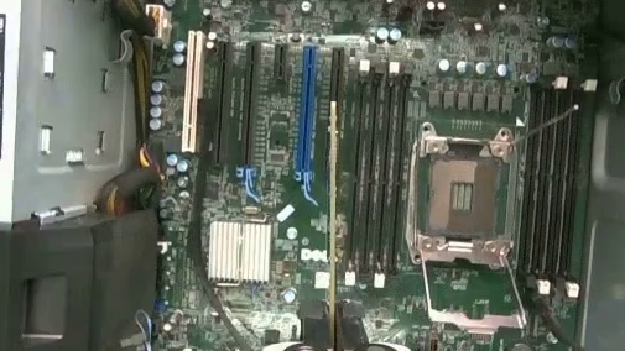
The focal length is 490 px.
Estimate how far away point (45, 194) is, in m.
0.24
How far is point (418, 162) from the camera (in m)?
0.35
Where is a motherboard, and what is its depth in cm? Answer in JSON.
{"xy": [383, 139], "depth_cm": 35.4}
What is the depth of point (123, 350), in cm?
29.2
